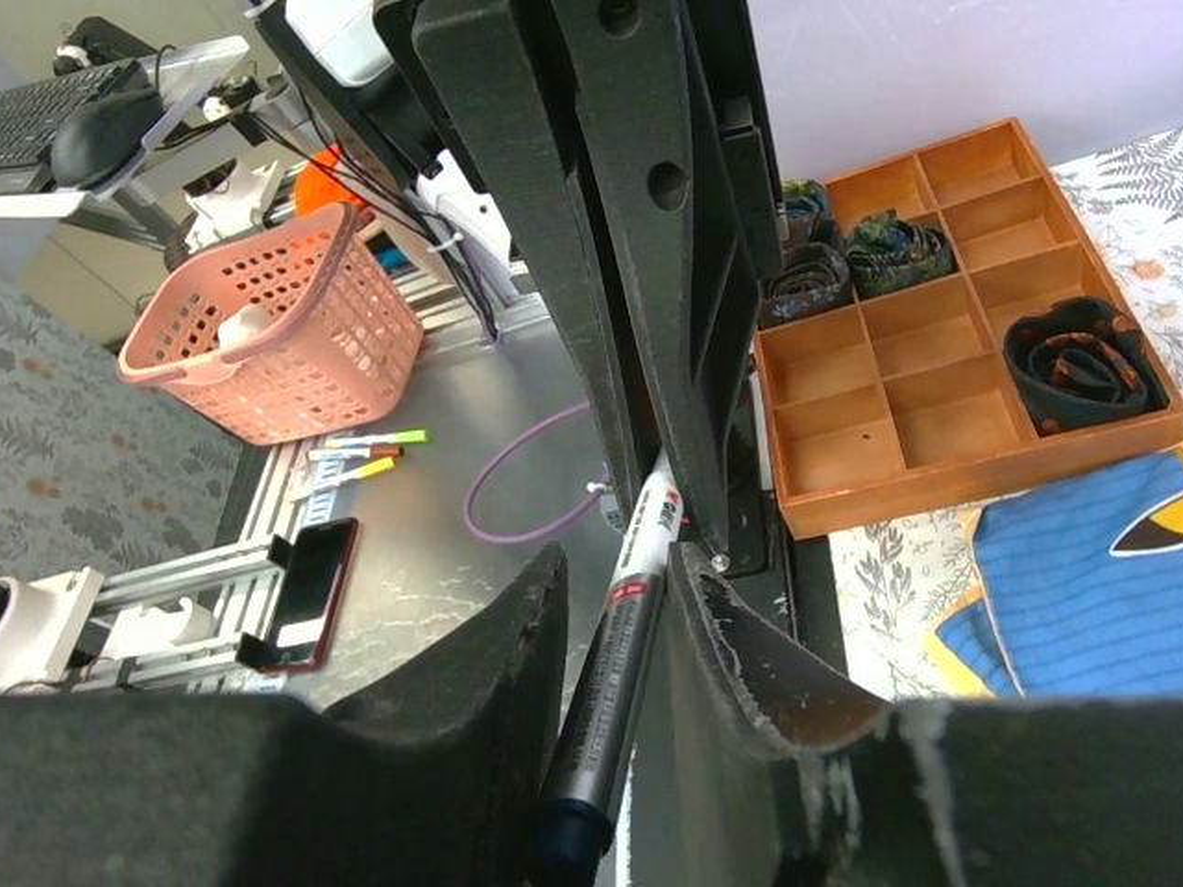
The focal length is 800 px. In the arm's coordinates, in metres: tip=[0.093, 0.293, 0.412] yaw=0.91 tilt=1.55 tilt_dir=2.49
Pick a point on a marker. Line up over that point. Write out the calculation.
Marker: at (581, 789)
Going straight down, the gripper lands: below the picture
Error right in the picture ≈ 0.006 m
Error up in the picture ≈ -0.050 m, ignoring height (the point only appears above the landing spot because of the viewpoint)
Picture right, in the arm's axes = (cos(yaw), sin(yaw)) = (cos(0.91), sin(0.91)) = (0.614, 0.790)
Picture up, in the arm's axes = (-sin(yaw), cos(yaw)) = (-0.790, 0.614)
Move = error right · picture right + error up · picture up = 0.006 · (0.614, 0.790) + (-0.050) · (-0.790, 0.614) = (0.043, -0.026) m
Target = tip + move = (0.093, 0.293) + (0.043, -0.026) = (0.136, 0.267) m
Distance to move = √(0.043² + (-0.026)²) = 0.050 m
Lined up to begin with (within 0.02 m)? 0.050 ≥ 0.02, so no
